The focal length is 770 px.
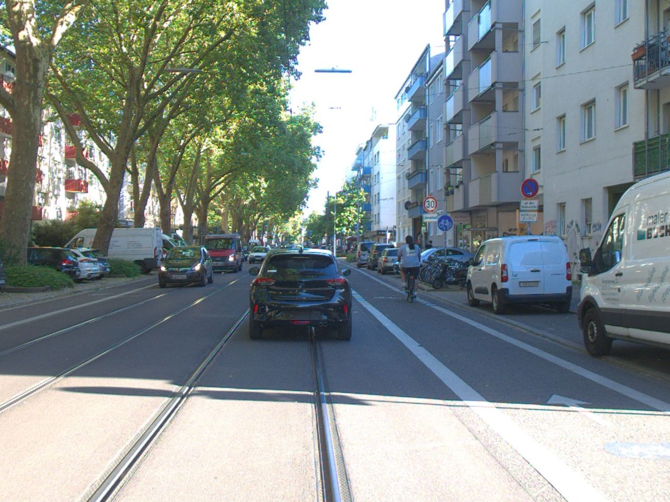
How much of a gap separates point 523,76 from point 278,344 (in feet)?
96.2

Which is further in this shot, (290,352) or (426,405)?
(290,352)

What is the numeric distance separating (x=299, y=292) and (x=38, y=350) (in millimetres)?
3911

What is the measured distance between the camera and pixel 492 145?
38.2 metres

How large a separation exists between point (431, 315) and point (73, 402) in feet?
35.8

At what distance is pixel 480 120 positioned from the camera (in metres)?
43.0

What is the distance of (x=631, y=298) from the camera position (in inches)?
412

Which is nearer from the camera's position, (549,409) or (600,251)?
(549,409)

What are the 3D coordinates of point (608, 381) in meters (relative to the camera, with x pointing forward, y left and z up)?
(9.05, -3.19, -1.46)

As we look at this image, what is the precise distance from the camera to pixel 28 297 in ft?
78.7

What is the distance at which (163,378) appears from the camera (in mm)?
8869

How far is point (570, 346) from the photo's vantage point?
1260 centimetres

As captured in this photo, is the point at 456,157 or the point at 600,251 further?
the point at 456,157

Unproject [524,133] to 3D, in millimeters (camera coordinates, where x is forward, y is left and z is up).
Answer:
(37613, -9211, 5437)

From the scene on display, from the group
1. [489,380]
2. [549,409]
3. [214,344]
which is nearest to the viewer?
[549,409]

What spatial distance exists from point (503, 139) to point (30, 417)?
3334 cm

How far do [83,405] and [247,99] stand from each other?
155 ft

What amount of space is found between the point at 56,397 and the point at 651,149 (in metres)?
19.4

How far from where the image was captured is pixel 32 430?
6411 mm

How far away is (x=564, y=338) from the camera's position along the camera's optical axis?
1346 cm

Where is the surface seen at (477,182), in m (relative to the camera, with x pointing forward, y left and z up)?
(41.13, -7.61, 3.50)

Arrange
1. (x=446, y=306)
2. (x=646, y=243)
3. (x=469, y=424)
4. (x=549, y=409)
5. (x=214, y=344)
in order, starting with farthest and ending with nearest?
(x=446, y=306) > (x=214, y=344) > (x=646, y=243) > (x=549, y=409) > (x=469, y=424)

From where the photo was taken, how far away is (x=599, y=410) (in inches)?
290
